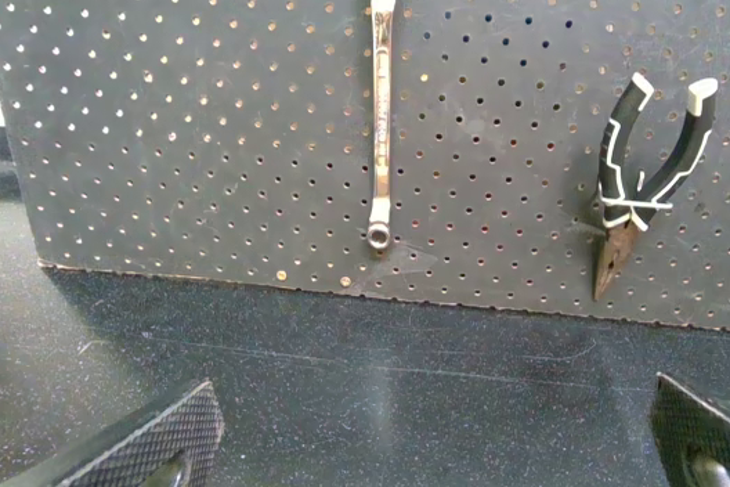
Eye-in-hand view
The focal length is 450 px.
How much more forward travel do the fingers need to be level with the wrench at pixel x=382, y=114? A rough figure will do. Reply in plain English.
24 cm in the pointing direction.

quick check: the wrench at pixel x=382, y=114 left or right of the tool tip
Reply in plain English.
Going by the photo, left.

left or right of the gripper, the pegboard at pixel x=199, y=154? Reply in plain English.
My answer: left.

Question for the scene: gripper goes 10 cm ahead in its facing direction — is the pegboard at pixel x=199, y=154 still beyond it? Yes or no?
yes

